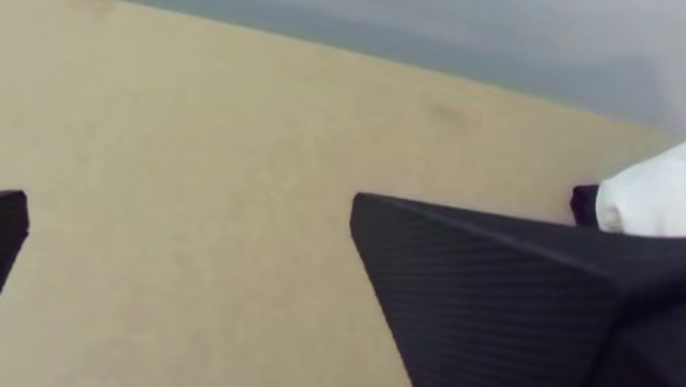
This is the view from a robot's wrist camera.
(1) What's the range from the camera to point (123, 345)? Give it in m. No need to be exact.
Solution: 0.28 m
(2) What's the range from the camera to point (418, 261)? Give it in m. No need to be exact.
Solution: 0.09 m
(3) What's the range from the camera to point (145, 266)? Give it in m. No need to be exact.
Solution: 0.31 m
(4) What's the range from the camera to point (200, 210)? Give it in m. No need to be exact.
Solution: 0.33 m
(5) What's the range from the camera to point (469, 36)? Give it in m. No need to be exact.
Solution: 0.54 m
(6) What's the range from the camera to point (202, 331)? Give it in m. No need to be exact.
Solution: 0.30 m
